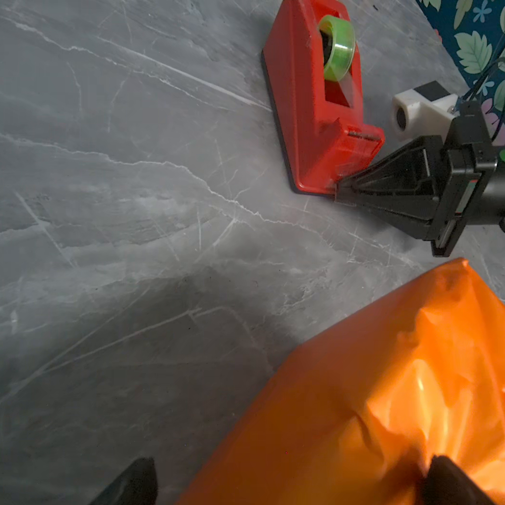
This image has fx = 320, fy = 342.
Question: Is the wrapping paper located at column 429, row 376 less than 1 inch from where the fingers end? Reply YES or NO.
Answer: NO

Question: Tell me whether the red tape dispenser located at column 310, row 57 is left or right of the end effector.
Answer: Right.

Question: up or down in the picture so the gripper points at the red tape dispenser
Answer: Up, in the image.

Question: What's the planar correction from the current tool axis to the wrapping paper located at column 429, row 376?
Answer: Shift 1.6 inches to the right and 0.8 inches up.

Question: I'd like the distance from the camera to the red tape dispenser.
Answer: 10.1 inches from the camera.

